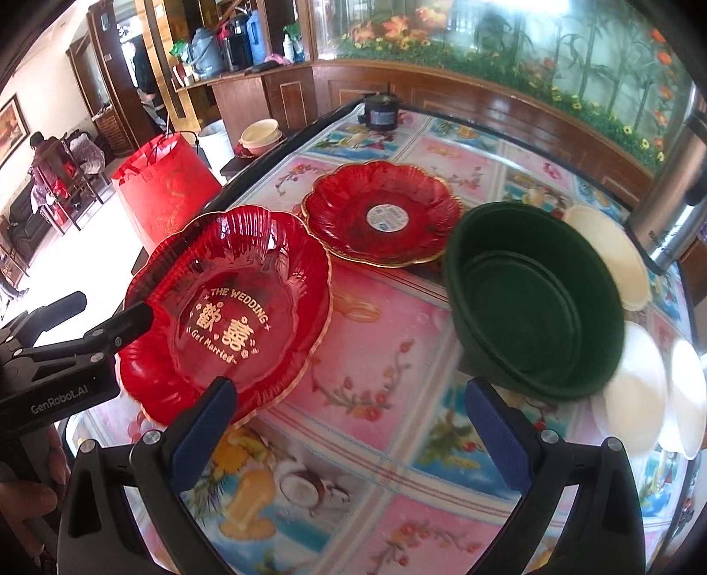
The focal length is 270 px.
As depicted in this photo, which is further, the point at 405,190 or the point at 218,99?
the point at 218,99

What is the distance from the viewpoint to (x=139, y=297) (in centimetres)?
22.0

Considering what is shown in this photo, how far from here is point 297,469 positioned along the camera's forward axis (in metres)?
0.163

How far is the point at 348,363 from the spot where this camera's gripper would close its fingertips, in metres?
0.075

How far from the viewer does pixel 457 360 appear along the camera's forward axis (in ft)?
0.649

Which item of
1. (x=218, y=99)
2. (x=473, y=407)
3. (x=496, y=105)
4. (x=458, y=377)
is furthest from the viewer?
(x=218, y=99)

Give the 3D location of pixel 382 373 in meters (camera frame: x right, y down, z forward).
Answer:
(0.024, 0.055, 0.197)

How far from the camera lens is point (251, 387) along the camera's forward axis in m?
0.189

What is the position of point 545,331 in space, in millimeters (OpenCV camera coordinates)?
(177, 29, 200)

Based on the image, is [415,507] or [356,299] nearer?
[415,507]

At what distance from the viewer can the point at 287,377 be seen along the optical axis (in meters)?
0.159

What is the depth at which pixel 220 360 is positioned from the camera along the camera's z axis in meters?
0.204

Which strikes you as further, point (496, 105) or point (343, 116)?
point (496, 105)

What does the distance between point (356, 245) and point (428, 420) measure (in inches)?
6.58

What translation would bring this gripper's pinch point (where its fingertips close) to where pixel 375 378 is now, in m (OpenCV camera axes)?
(0.017, 0.022, 0.066)

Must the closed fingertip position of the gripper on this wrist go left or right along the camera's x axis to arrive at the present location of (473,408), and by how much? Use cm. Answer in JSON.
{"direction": "right", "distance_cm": 4.8}

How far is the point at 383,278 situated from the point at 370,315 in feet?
0.122

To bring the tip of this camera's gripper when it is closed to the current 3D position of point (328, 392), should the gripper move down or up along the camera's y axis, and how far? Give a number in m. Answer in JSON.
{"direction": "down", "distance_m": 0.032}

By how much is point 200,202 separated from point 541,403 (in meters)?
0.704

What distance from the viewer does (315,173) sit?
329mm

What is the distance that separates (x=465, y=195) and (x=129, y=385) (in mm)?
395

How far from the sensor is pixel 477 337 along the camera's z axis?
0.141m

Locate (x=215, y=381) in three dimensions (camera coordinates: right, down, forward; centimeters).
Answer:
(-5.3, 3.3, 9.5)

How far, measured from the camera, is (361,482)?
0.515 ft

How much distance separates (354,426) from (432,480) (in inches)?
2.77

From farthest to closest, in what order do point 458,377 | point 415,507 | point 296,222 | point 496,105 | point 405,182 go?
point 496,105 → point 405,182 → point 296,222 → point 458,377 → point 415,507

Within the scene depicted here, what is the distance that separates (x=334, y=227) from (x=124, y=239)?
186.3 cm
